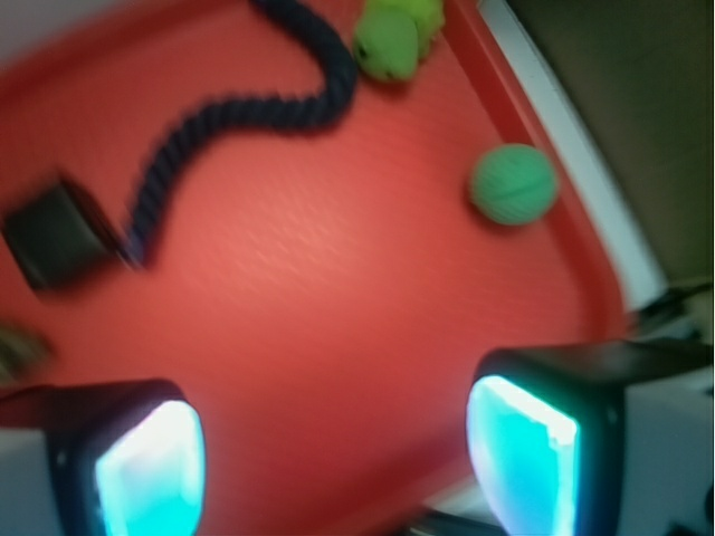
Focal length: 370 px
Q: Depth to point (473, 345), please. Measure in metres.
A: 0.201 m.
